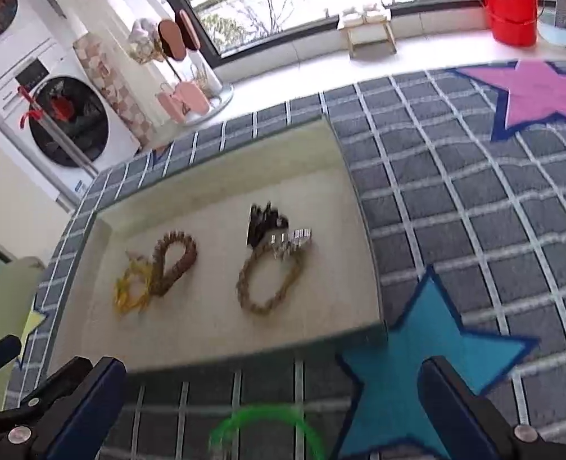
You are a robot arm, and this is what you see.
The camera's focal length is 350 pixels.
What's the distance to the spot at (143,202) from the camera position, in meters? 0.359 m.
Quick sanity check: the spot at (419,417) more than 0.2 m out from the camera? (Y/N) N.
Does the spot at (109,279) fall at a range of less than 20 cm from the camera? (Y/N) N.
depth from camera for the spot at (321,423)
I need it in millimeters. 174 mm.
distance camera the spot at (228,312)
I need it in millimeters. 244 mm.
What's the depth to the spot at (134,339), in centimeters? 26.3 cm.
